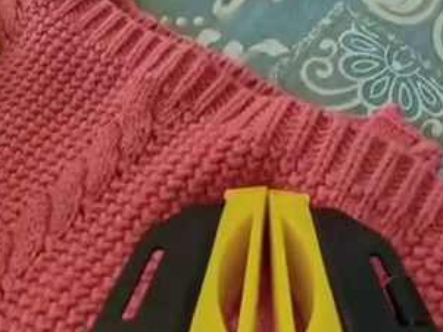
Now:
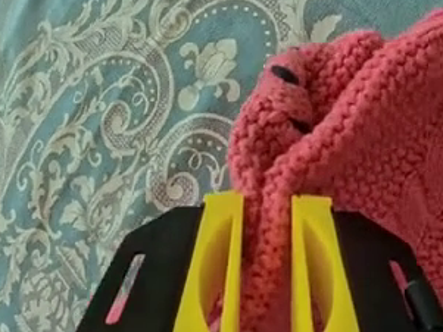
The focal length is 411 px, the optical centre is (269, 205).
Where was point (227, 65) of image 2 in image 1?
out of view
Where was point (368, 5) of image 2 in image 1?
out of view
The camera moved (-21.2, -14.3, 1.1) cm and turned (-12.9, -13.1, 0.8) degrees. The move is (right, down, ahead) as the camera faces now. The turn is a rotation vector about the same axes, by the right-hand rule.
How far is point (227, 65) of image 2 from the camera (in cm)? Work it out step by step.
Match in image 1: out of view, so can't triangulate
Estimated depth ~ 27.0 cm
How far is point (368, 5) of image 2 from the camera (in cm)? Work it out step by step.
Match in image 1: out of view, so can't triangulate
Estimated depth ~ 24.3 cm
